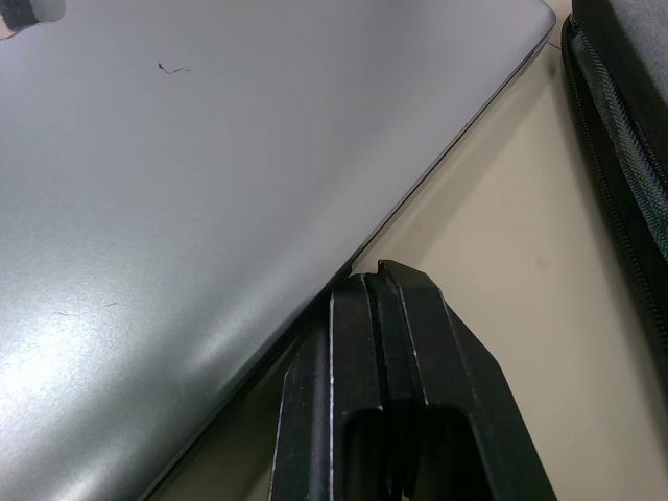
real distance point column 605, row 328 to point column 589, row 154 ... 6.8 cm.
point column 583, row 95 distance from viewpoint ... 15.5 cm.
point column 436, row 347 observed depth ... 6.2 cm.
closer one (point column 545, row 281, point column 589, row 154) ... Point column 545, row 281.
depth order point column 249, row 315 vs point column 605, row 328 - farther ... Point column 605, row 328.
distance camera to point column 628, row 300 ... 11.8 cm.
